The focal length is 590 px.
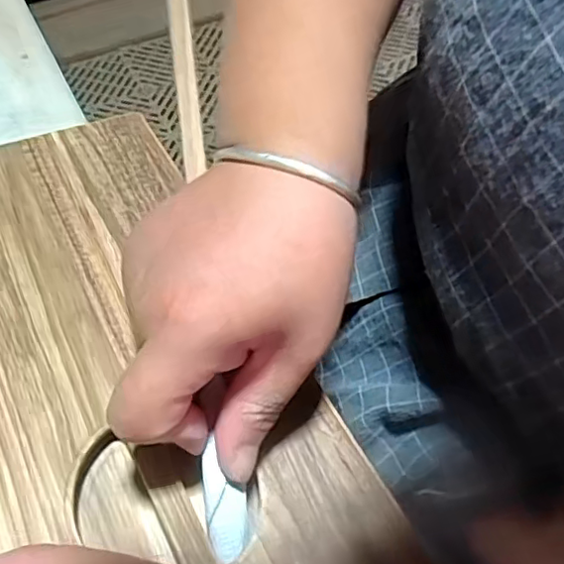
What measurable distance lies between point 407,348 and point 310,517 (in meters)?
0.12

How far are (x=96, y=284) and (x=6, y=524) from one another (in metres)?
0.11

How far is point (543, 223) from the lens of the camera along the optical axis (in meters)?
0.19

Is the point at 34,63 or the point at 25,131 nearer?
the point at 25,131

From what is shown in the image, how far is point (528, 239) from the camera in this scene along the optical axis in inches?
7.68

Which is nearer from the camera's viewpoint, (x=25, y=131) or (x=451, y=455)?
(x=451, y=455)

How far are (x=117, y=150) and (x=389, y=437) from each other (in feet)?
0.70

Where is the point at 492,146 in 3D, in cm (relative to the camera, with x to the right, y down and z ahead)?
(6.4, -4.1, 19.9)

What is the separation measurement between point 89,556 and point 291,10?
19.6 cm

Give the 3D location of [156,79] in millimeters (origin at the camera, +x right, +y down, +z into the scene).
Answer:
(-348, -545, 1633)

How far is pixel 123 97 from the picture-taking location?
1.57 meters

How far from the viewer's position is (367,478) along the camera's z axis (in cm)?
23.1

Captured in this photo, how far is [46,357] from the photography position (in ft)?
0.79

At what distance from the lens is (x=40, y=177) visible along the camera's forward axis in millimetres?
306

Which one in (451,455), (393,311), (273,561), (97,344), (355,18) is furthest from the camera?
(393,311)

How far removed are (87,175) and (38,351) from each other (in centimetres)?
11.2

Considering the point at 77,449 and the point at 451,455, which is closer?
the point at 77,449

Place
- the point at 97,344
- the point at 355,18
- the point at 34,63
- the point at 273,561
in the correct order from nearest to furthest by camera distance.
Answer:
the point at 273,561
the point at 355,18
the point at 97,344
the point at 34,63

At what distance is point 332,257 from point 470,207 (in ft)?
0.19

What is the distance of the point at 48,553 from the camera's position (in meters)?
0.17

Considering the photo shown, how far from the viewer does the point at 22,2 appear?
0.46 metres

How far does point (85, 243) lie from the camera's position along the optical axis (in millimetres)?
283

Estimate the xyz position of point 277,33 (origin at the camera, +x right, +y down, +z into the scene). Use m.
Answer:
(-0.003, -0.087, 0.220)
